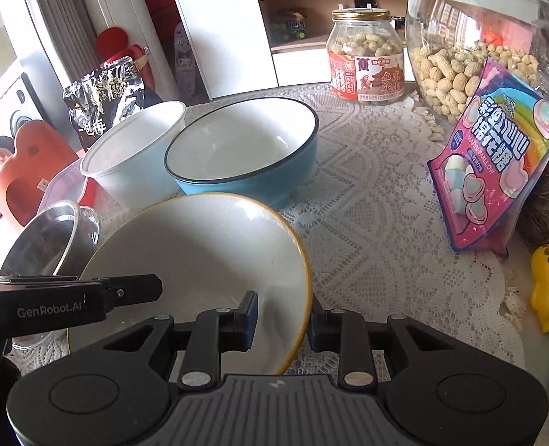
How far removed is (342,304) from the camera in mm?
187

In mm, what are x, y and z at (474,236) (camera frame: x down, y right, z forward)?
(9, 154, 172)

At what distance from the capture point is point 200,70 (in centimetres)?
148.0

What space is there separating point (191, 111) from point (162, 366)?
0.51 meters

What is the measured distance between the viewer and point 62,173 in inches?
15.76

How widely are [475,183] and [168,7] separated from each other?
74.67 inches

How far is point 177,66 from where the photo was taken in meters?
1.62

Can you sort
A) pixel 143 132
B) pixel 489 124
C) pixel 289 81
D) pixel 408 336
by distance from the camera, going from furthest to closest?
pixel 289 81
pixel 143 132
pixel 489 124
pixel 408 336

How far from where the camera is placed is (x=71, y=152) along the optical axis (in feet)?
1.88

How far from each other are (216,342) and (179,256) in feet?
0.36

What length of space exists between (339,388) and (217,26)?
168.6cm

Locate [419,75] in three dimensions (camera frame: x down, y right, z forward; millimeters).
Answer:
(-209, 201, 306)

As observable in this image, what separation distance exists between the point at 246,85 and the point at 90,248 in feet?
5.16

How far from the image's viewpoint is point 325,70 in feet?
4.59

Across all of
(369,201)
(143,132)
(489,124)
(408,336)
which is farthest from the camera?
(143,132)

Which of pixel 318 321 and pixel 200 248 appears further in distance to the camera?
pixel 200 248

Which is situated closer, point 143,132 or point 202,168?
point 202,168

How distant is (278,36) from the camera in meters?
1.37

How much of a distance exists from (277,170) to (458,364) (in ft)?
0.53

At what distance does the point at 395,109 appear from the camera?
0.35 metres

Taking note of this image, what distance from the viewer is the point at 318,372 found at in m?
0.16

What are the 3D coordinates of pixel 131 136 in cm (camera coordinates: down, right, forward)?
(-12.3, -20.1, 33.8)

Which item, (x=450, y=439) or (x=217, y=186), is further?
(x=217, y=186)
